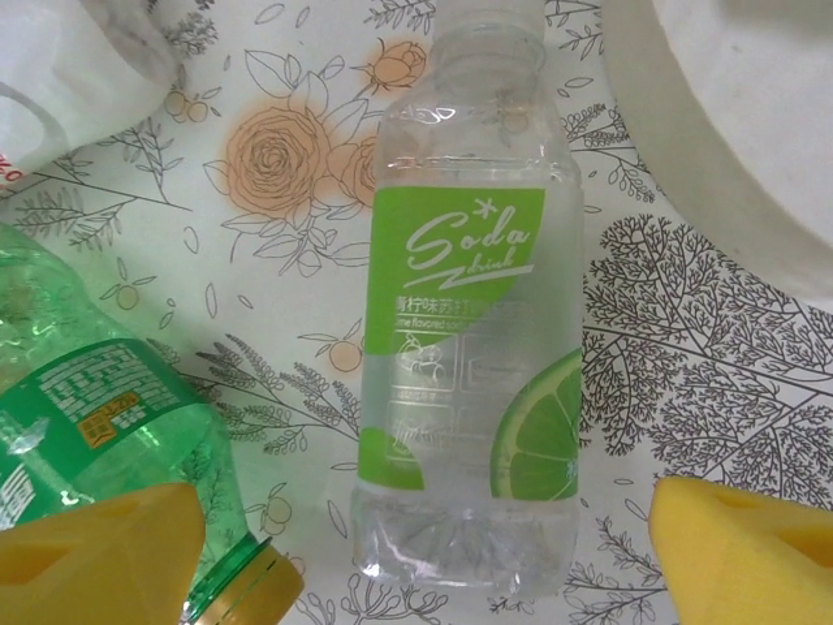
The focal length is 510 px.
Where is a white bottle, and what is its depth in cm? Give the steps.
Location: (464, 498)
Edges: (368, 294), (580, 299)
Span in the image = sqrt((580 - 368)**2 + (299 - 294)**2) = 212 px
True span ~ 5.0 cm
Depth = focal length * true span / span in the image = 510 * 5.0 / 212 = 12.0 cm
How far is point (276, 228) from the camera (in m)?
0.187
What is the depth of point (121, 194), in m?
0.197
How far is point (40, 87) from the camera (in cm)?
15.3
